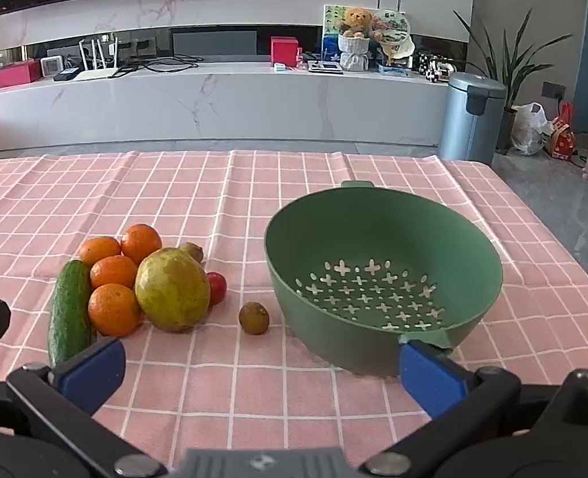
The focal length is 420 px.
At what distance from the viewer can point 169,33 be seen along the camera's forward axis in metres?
1.77

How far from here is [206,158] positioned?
64.9cm

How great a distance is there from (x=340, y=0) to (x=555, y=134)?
127.5 cm

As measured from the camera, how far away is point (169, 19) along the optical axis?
1.72m

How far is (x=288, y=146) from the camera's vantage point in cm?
176.8

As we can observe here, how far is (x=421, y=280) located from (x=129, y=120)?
166.1 centimetres

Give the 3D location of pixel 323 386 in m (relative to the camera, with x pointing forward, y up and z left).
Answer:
(0.306, -0.110, -0.023)

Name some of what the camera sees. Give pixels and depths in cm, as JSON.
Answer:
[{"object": "empty green colander", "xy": [382, 278], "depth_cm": 41.4}, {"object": "grey bin", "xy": [470, 116], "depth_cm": 145.1}, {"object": "yellow-green pear", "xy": [172, 290], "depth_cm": 31.5}, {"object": "cucumber", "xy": [71, 312], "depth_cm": 30.8}, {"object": "cherry tomato", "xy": [217, 287], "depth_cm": 36.8}, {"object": "white TV bench", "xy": [185, 101], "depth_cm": 169.7}]

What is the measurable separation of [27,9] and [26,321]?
2.04 m

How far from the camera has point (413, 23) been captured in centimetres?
177.3

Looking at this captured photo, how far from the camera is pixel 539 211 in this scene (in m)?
1.42

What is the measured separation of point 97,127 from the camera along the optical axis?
1.72m

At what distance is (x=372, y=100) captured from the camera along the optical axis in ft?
5.70

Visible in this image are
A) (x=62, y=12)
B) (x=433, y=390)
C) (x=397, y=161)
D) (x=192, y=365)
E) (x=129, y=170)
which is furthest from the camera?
(x=62, y=12)

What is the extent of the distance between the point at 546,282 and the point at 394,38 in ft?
5.38

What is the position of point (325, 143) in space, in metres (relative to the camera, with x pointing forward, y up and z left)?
(1.804, 0.410, -0.139)

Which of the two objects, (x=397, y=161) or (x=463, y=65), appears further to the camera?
(x=463, y=65)

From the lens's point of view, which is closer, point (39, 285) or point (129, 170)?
point (39, 285)
